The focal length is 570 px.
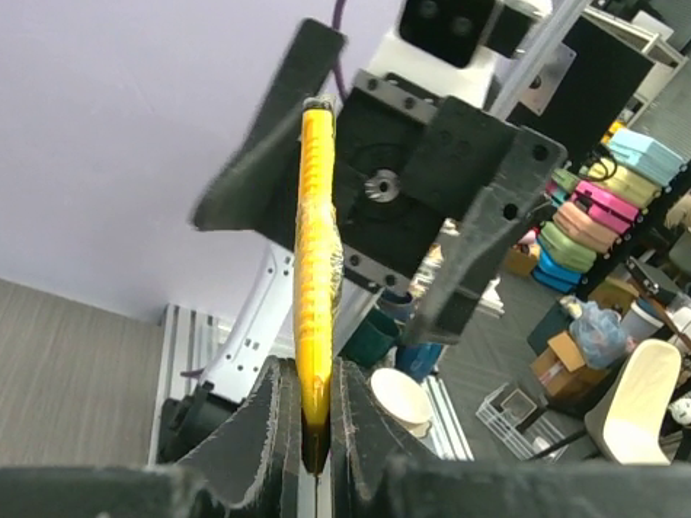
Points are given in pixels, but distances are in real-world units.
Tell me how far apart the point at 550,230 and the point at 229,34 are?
4.365 m

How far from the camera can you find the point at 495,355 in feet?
11.157

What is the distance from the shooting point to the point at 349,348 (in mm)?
1083

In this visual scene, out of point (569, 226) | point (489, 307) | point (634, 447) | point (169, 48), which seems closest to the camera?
point (169, 48)

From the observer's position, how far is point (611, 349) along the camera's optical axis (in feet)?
10.285

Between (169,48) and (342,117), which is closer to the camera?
(342,117)

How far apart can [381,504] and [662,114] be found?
5.781m

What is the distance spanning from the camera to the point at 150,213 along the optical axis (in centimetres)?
82.6

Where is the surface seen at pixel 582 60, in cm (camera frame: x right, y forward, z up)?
(36.0, 89.4, 30.1)

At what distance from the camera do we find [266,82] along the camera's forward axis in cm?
75.5

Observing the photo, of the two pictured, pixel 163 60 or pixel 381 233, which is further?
pixel 163 60

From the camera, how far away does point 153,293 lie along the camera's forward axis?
905 millimetres

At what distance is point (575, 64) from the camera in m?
0.900

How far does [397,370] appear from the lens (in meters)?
1.019

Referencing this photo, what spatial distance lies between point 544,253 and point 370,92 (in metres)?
4.703

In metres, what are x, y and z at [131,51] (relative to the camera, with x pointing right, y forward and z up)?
(-0.262, 0.703, 0.253)

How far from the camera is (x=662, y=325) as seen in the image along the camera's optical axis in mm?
3001

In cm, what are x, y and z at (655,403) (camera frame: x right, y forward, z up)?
(126.3, 232.3, -59.1)

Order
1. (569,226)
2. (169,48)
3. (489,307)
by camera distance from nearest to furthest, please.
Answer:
(169,48) → (489,307) → (569,226)

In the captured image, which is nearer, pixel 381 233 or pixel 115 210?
pixel 381 233

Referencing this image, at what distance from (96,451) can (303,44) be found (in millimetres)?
595

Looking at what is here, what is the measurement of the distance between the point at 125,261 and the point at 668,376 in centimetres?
230.2

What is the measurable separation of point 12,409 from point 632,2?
19.811ft
